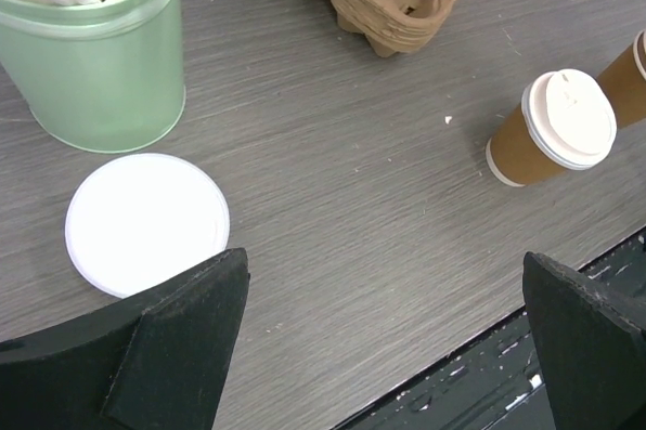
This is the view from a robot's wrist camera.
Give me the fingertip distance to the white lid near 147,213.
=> About 20.3 cm.
